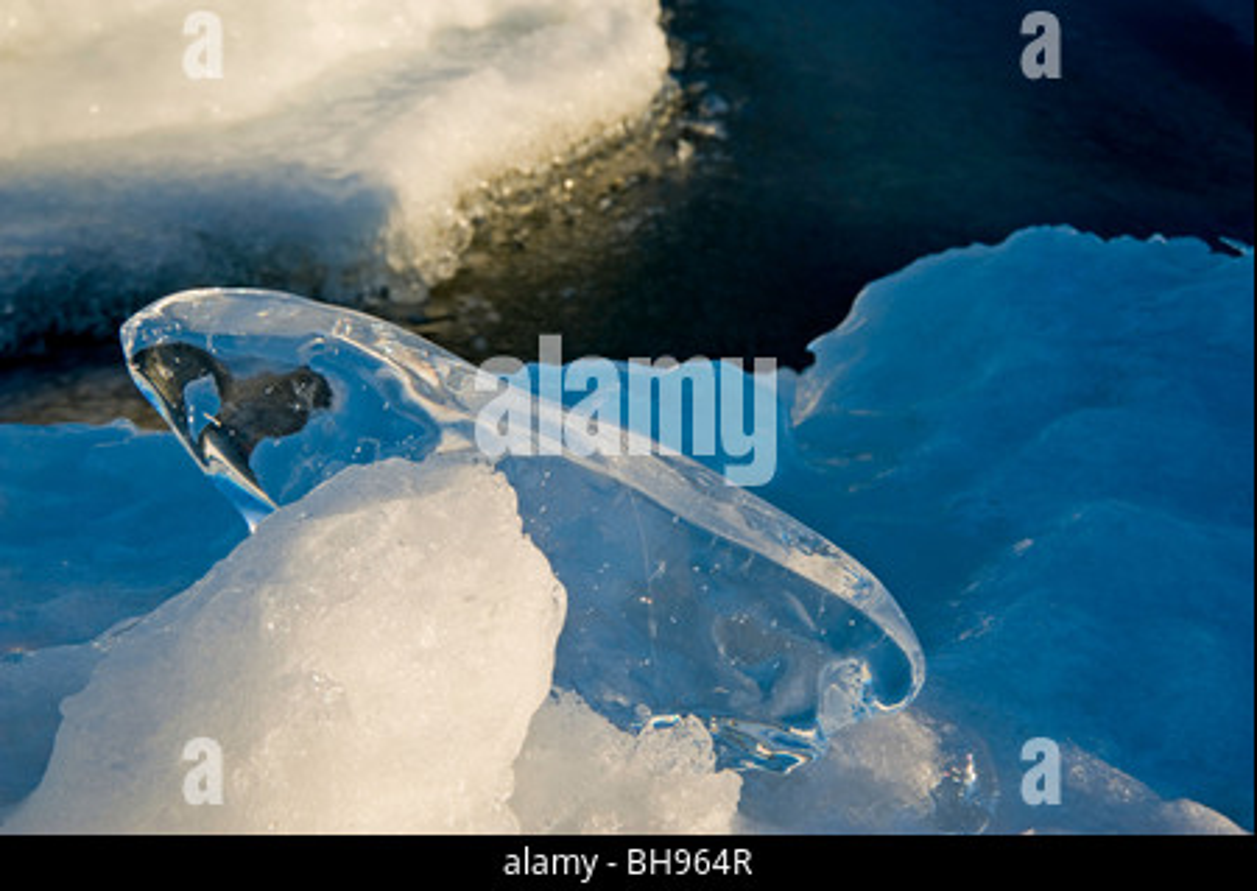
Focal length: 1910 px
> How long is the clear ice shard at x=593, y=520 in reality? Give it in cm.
28.0
